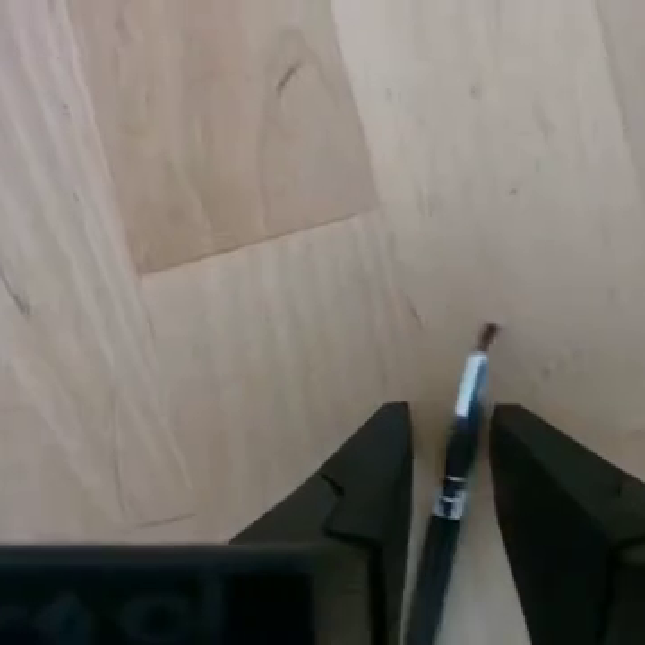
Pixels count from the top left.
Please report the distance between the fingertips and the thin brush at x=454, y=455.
Approx. 0.9 inches.

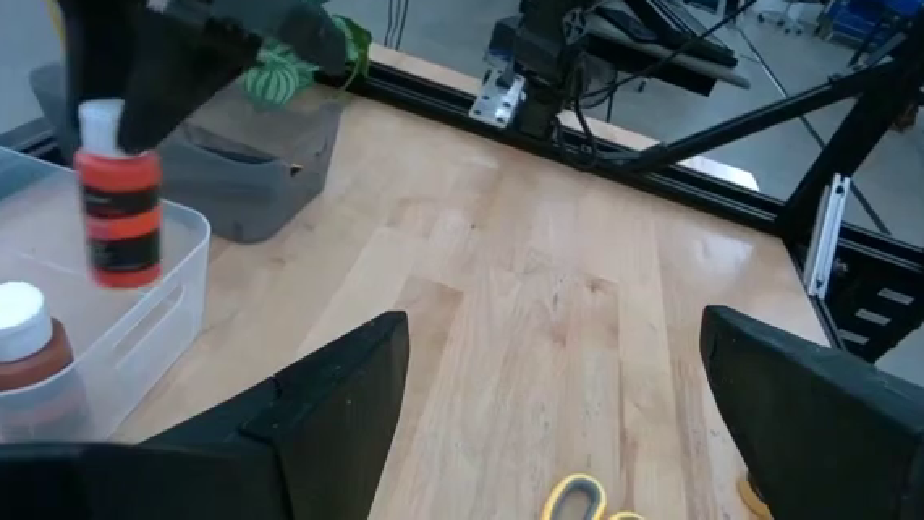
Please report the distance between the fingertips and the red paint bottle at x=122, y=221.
Approx. 10.3 inches.

